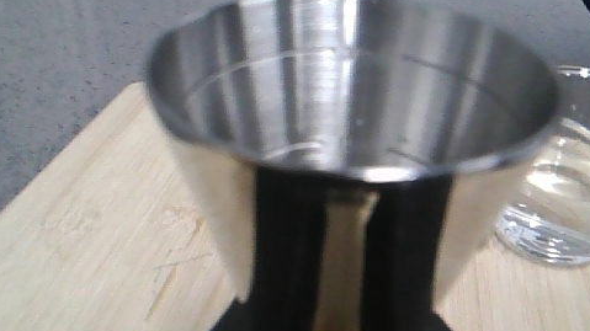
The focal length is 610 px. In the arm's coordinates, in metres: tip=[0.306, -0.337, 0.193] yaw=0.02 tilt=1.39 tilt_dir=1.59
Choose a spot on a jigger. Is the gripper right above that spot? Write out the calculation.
Jigger: pixel (356, 132)
Spot straight below the gripper: (328, 310)
Gap right in the image ≈ 0.002 m
Gap up in the image ≈ -0.005 m, after correcting for the viewing angle (in raw pixels, the point is above the landing spot)
Image right, in the arm's axes = (cos(yaw), sin(yaw)) = (cos(0.02), sin(0.02)) = (1.000, 0.020)
Image up, in the arm's axes = (-sin(yaw), cos(yaw)) = (-0.020, 1.000)
Move = gap right × image right + gap up × image up = 0.002 × (1.000, 0.020) + (-0.005) × (-0.020, 1.000) = (0.002, -0.005) m
Goal = tip + move = (0.306, -0.337) + (0.002, -0.005) = (0.308, -0.342) m
Distance to move = √(0.002² + (-0.005)²) = 0.005 m
Lined up (within 0.02 m)? 0.005 < 0.02, so yes
